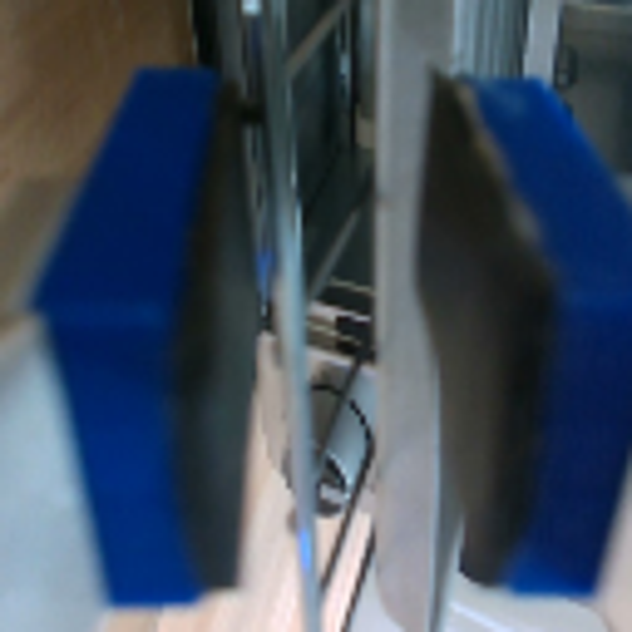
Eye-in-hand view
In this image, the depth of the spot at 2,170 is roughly 13.7 centimeters.
